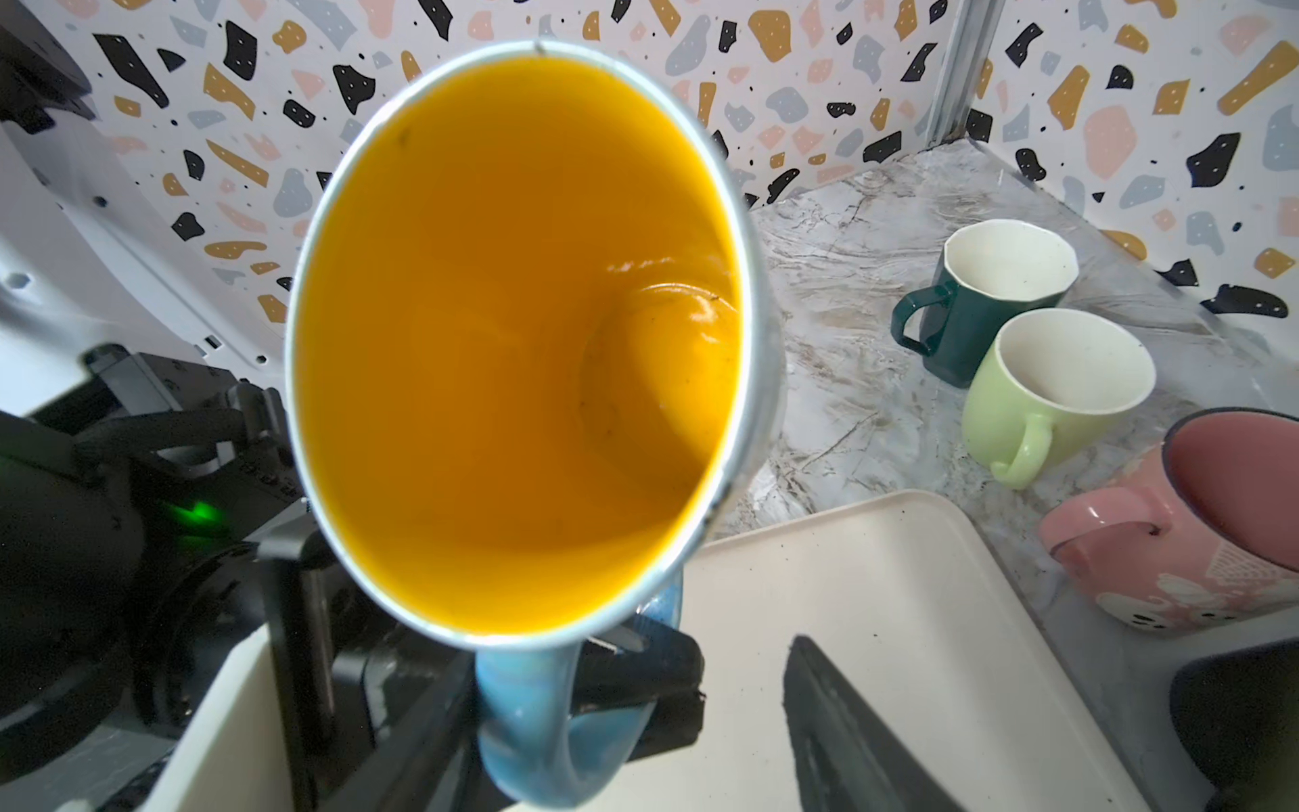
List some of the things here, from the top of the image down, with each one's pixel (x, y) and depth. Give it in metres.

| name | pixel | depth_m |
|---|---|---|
| dark green mug | [988, 273] | 0.377 |
| light green mug | [1051, 382] | 0.341 |
| beige tray | [900, 591] | 0.332 |

